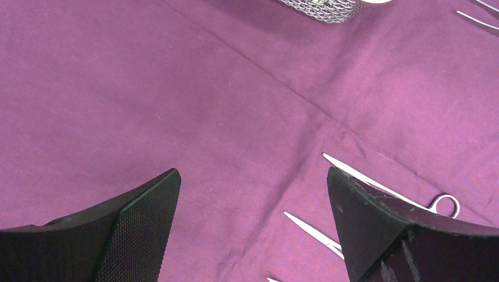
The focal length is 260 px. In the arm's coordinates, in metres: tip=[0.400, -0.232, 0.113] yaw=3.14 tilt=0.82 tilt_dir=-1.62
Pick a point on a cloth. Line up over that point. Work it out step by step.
Cloth: at (217, 88)
Spot straight below the gripper: (248, 156)
Offset right in the image ~ -0.028 m
Offset up in the image ~ 0.063 m
Image right, in the arm's axes = (cos(yaw), sin(yaw)) = (cos(3.14), sin(3.14)) = (-1.000, 0.002)
Image up, in the arm's axes = (-sin(yaw), cos(yaw)) = (-0.002, -1.000)
Move = offset right * image right + offset up * image up = -0.028 * (-1.000, 0.002) + 0.063 * (-0.002, -1.000) = (0.028, -0.063) m
New position = tip + move = (0.400, -0.232) + (0.028, -0.063) = (0.428, -0.295) m
Length of the move = sqrt(0.028**2 + (-0.063)**2) = 0.069 m
Lined up before moving (within 0.02 m)? 0.069 >= 0.02, so no
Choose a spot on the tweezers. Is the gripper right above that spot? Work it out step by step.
Tweezers: at (483, 26)
Spot straight below the gripper: (248, 156)
Offset right in the image ~ 0.231 m
Offset up in the image ~ 0.127 m
Image right, in the arm's axes = (cos(yaw), sin(yaw)) = (cos(3.14), sin(3.14)) = (-1.000, 0.002)
Image up, in the arm's axes = (-sin(yaw), cos(yaw)) = (-0.002, -1.000)
Move = offset right * image right + offset up * image up = 0.231 * (-1.000, 0.002) + 0.127 * (-0.002, -1.000) = (-0.231, -0.127) m
New position = tip + move = (0.400, -0.232) + (-0.231, -0.127) = (0.169, -0.359) m
Length of the move = sqrt((-0.231)**2 + (-0.127)**2) = 0.264 m
Lined up (within 0.02 m)? 0.264 >= 0.02, so no
